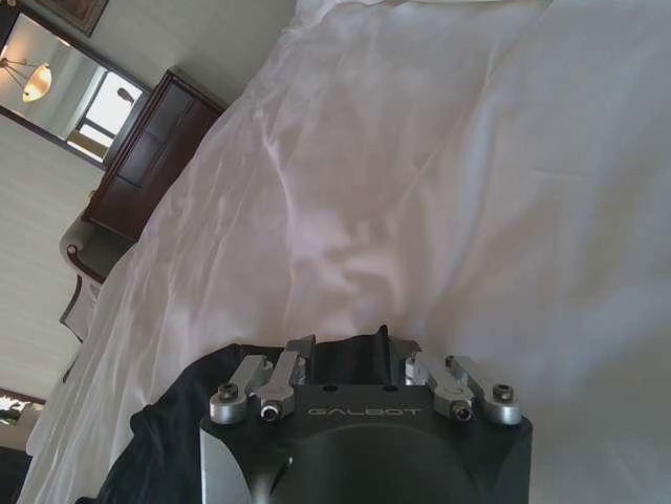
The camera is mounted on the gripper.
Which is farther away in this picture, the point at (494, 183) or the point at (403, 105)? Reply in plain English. Between the point at (403, 105) and the point at (494, 183), the one that lies farther from the camera is the point at (403, 105).
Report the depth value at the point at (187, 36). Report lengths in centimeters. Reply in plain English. The point at (187, 36) has a depth from the camera of 282.7 cm.
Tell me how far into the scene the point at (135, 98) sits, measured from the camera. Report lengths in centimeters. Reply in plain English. The camera is separated from the point at (135, 98) by 289.0 cm.
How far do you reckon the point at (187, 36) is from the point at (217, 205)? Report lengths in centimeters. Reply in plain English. The actual distance between the point at (187, 36) and the point at (217, 205) is close to 271.6 cm.
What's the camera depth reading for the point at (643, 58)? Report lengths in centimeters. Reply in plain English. From the lens, the point at (643, 58) is about 16.2 cm away.
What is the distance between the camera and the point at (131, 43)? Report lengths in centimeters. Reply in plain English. Along the camera's viewing axis, the point at (131, 43) is 276.3 cm out.
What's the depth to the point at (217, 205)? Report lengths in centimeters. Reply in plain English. From where the picture was taken, the point at (217, 205) is about 67.5 cm away.
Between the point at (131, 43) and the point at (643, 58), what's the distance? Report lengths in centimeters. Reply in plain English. The 3D distance between the point at (131, 43) and the point at (643, 58) comes to 329.0 cm.
